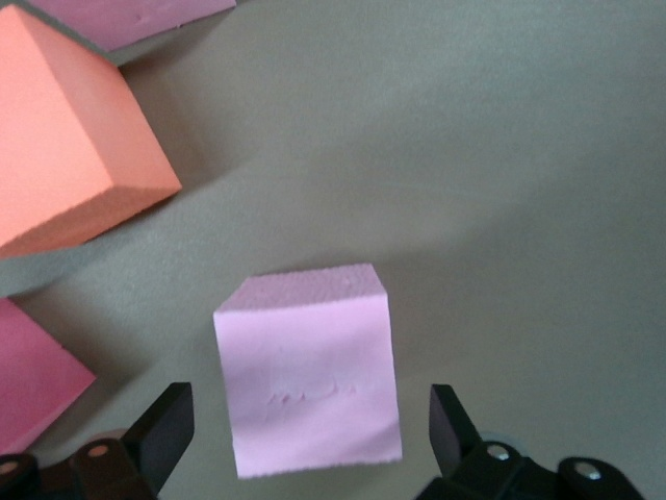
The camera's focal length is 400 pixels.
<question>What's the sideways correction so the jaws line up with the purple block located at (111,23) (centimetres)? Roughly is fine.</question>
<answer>8 centimetres to the left</answer>
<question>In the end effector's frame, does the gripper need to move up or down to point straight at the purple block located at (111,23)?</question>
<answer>Up</answer>
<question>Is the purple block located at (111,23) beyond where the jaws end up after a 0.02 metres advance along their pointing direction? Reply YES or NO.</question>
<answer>NO</answer>
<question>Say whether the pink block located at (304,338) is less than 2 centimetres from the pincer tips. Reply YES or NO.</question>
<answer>NO</answer>
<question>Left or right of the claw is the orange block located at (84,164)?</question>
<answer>Left</answer>
